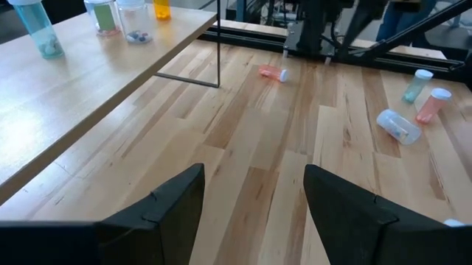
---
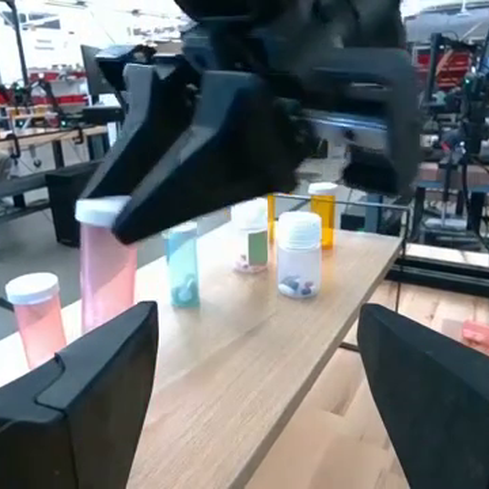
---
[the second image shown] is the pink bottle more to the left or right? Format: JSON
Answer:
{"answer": "left"}
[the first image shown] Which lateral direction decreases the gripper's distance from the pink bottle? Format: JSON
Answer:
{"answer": "right"}
